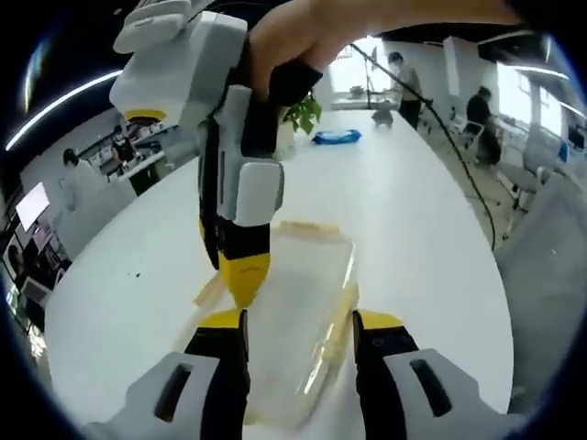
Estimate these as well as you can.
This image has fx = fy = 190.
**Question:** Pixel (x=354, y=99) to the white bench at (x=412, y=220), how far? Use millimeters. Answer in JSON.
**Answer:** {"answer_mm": 4213}

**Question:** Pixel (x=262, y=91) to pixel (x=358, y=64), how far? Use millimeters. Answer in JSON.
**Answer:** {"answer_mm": 4690}

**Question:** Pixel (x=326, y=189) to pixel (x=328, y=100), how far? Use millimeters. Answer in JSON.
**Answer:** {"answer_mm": 4368}

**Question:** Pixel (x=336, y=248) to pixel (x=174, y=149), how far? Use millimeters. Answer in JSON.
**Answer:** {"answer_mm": 2177}

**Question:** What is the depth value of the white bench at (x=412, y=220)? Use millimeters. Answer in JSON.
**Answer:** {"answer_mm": 277}

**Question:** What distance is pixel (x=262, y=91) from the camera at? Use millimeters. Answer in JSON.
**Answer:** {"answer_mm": 82}

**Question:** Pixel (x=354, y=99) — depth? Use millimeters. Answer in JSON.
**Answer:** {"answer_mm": 3454}

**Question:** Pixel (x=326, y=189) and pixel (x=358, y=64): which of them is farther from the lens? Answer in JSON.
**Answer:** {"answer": "pixel (x=358, y=64)"}

